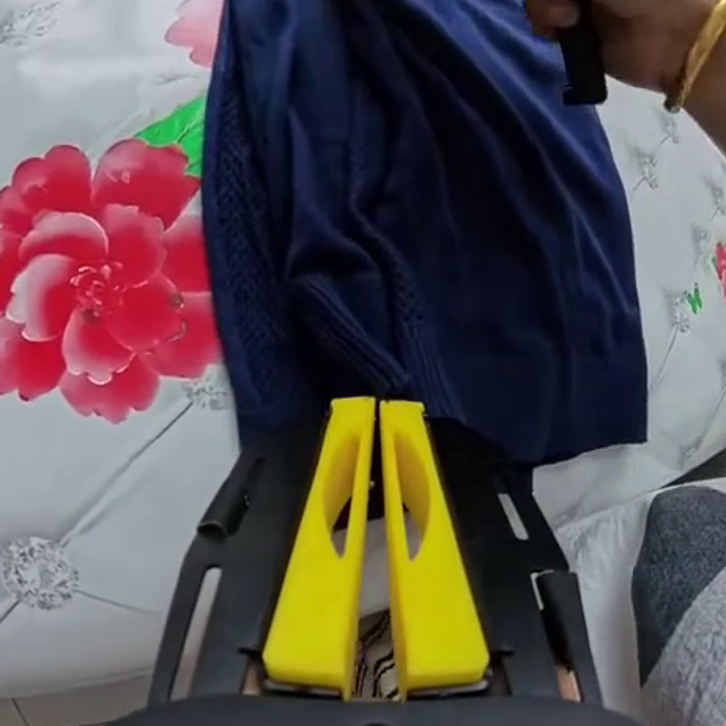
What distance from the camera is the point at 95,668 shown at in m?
0.162

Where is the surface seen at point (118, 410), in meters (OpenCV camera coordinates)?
(-0.110, 0.019, 0.183)

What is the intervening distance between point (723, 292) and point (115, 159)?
23.22 inches

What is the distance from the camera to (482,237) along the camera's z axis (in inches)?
9.96

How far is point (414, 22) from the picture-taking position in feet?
0.778

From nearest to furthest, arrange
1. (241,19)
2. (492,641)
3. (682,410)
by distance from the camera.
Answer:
(492,641) → (241,19) → (682,410)

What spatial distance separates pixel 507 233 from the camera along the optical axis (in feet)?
0.836

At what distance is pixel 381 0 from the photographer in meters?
0.233

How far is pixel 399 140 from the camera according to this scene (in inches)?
9.27

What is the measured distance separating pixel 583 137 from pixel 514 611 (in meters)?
0.348

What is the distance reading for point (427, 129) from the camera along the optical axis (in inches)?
9.54

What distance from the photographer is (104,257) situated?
0.190 meters

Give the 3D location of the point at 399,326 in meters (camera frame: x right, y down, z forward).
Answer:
(0.018, -0.018, 0.222)

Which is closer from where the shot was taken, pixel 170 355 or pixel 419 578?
pixel 419 578

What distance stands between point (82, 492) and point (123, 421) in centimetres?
3.7

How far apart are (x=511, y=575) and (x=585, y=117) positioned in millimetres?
365

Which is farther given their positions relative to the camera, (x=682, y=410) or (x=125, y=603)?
(x=682, y=410)

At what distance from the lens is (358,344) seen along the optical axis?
0.669 ft

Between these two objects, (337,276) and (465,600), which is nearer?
(465,600)

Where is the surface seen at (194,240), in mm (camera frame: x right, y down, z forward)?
(-83, -61, 206)

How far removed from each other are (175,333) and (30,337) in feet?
0.231

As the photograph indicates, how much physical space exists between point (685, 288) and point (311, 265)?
382 millimetres

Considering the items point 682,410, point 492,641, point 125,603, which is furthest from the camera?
point 682,410
